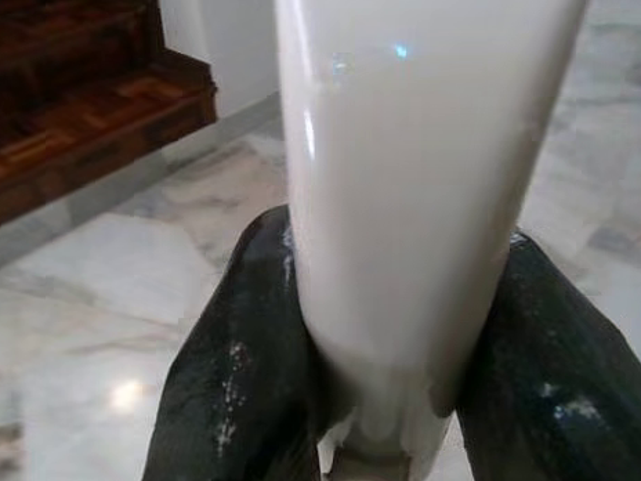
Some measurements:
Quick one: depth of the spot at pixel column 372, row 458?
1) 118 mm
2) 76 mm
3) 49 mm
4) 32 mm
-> 2
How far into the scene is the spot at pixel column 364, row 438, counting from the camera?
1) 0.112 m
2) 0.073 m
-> 2
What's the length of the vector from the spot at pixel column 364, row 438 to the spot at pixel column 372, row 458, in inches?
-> 0.2 in
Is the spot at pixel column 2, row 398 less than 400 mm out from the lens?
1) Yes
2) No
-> 2
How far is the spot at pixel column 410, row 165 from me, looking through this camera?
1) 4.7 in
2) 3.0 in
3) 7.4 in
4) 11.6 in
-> 2
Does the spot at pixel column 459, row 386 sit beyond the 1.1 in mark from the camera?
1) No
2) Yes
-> 2
